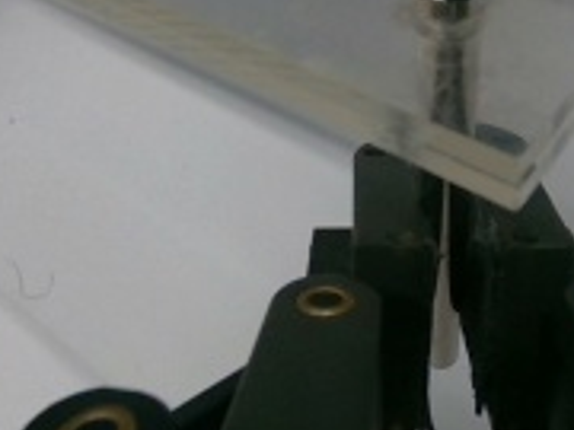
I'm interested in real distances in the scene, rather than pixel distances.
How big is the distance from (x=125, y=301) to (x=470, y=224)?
0.331 feet

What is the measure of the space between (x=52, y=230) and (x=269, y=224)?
0.056 metres

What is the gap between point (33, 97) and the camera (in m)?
0.204

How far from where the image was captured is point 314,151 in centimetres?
16.3

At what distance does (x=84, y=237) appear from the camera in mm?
174

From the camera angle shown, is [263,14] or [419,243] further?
[263,14]

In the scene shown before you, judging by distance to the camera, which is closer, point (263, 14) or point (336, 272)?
point (336, 272)

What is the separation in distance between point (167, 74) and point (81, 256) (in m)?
0.054

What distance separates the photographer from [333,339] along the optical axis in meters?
0.066

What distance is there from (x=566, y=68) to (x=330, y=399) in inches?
4.16

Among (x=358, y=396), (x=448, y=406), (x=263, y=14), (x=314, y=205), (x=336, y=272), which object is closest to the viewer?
(x=358, y=396)

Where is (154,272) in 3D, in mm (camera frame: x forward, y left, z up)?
(162, 29, -12)

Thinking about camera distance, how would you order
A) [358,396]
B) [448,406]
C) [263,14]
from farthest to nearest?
1. [263,14]
2. [448,406]
3. [358,396]

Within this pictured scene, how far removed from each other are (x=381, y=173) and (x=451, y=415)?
6.2cm

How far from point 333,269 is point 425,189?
1.4 cm

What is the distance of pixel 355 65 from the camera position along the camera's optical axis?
0.527 ft

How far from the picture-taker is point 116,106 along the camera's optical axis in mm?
191

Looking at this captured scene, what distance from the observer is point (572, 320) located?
0.219 ft

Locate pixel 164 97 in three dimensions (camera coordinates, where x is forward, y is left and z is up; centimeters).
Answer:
(18.8, 3.2, 3.2)

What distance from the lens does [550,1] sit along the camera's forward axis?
0.495ft

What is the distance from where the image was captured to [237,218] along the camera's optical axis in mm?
162

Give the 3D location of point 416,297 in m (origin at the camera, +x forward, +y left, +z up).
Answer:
(0.075, -0.014, -0.009)

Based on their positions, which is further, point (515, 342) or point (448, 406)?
point (448, 406)
